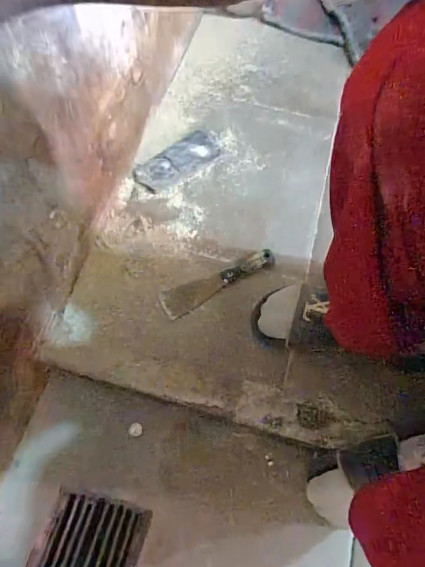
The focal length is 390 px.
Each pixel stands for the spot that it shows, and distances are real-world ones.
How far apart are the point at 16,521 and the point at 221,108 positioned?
0.838m

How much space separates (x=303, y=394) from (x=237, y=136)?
1.746ft

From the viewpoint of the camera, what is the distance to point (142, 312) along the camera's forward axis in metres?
0.620

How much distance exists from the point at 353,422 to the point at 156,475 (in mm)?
307

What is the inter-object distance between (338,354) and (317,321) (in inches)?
2.28

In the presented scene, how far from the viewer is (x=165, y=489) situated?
0.578 meters

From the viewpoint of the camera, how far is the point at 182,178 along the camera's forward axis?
0.745 m

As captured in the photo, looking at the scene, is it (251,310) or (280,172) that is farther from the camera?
(280,172)

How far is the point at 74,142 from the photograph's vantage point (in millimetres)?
534

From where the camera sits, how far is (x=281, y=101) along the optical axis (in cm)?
86.8

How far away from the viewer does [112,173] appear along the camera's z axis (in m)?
0.676

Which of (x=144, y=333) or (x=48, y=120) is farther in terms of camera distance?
(x=144, y=333)

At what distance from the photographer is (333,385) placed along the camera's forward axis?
0.564 metres

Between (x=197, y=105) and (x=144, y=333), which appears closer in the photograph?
(x=144, y=333)

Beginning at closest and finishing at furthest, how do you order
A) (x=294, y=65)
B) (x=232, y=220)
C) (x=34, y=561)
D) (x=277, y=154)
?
(x=34, y=561) < (x=232, y=220) < (x=277, y=154) < (x=294, y=65)

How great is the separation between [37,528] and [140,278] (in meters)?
0.396

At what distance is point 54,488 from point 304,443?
37.9cm

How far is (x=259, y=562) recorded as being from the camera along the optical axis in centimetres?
53.2

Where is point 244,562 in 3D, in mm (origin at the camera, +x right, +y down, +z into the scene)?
(45, 394, 533)

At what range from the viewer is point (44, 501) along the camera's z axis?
0.570 meters

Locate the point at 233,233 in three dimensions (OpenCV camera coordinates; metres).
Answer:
(0.038, -0.090, 0.696)

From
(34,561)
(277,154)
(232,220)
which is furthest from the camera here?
(277,154)

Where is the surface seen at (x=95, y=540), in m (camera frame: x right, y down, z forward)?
(-0.165, 0.362, 0.540)
